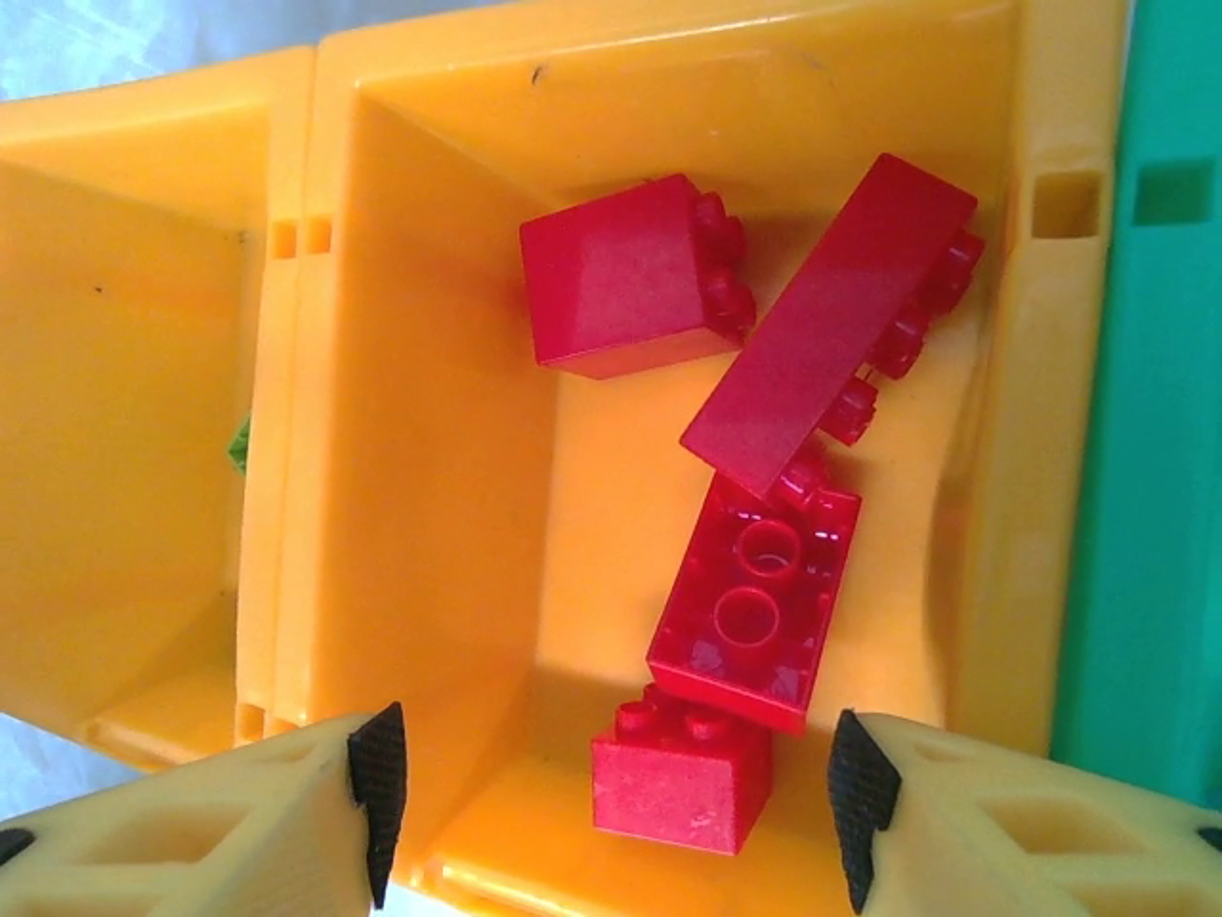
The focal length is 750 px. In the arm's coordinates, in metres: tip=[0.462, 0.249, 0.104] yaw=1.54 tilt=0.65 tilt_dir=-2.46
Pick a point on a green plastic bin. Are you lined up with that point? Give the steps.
Green plastic bin: at (1146, 383)
Spot straight below the gripper: (749, 653)
Gap right in the image ≈ 0.058 m
Gap up in the image ≈ 0.043 m
Image right, in the arm's axes = (cos(yaw), sin(yaw)) = (cos(1.54), sin(1.54)) = (0.031, 1.000)
Image up, in the arm's axes = (-sin(yaw), cos(yaw)) = (-1.000, 0.031)
Move = gap right · image right + gap up · image up = 0.058 · (0.031, 1.000) + 0.043 · (-1.000, 0.031) = (-0.041, 0.059) m
New position = tip + move = (0.462, 0.249) + (-0.041, 0.059) = (0.421, 0.308) m
Length of the move = √((-0.041)² + 0.059²) = 0.072 m
Lined up (within 0.02 m)? 0.072 ≥ 0.02, so no
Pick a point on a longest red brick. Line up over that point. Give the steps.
Longest red brick: at (831, 325)
Spot straight below the gripper: (749, 653)
Gap right in the image ≈ 0.017 m
Gap up in the image ≈ 0.061 m
Image right, in the arm's axes = (cos(yaw), sin(yaw)) = (cos(1.54), sin(1.54)) = (0.031, 1.000)
Image up, in the arm's axes = (-sin(yaw), cos(yaw)) = (-1.000, 0.031)
Move = gap right · image right + gap up · image up = 0.017 · (0.031, 1.000) + 0.061 · (-1.000, 0.031) = (-0.060, 0.019) m
New position = tip + move = (0.462, 0.249) + (-0.060, 0.019) = (0.402, 0.268) m
Length of the move = √((-0.060)² + 0.019²) = 0.063 m
Lined up before the move (within 0.02 m)? 0.063 ≥ 0.02, so no
